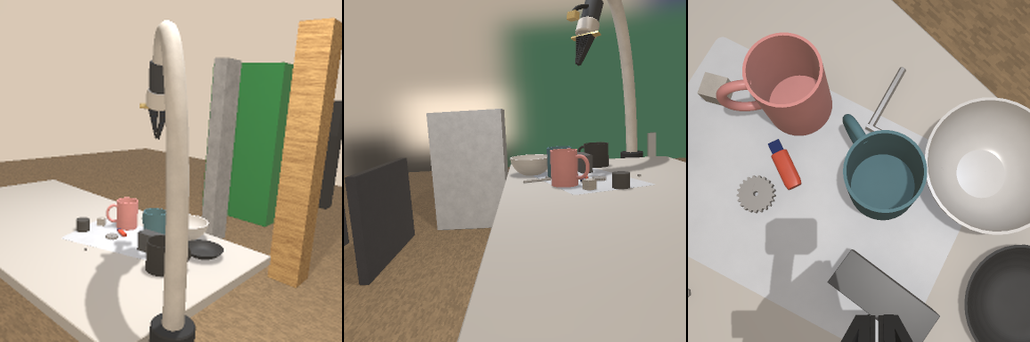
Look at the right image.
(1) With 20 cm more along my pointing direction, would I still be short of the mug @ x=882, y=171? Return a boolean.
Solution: True
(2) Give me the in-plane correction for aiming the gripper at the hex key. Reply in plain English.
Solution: 0.9 cm to the right and 3.4 cm up in the gripper's own frame.
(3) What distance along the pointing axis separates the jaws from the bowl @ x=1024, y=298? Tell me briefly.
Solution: Roughly 29.7 cm ahead of the tips.
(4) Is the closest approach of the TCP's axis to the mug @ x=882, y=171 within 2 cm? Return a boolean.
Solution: False
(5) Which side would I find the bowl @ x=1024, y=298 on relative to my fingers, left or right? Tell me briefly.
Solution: From what I can see, right.
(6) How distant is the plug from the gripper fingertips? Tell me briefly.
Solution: Roughly 36.1 cm.
